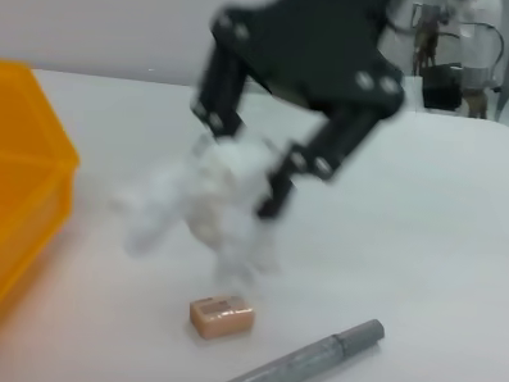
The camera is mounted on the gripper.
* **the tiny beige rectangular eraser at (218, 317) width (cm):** 2
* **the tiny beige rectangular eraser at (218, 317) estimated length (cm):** 4
